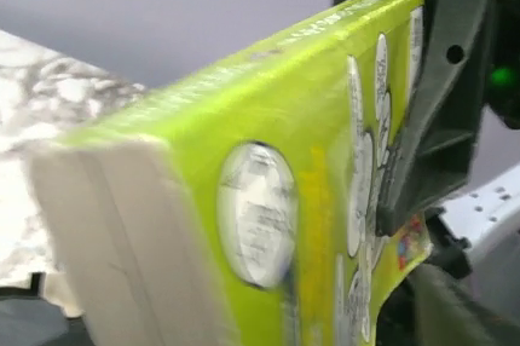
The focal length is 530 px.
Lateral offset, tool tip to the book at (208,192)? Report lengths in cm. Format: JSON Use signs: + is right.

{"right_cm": -1.1}

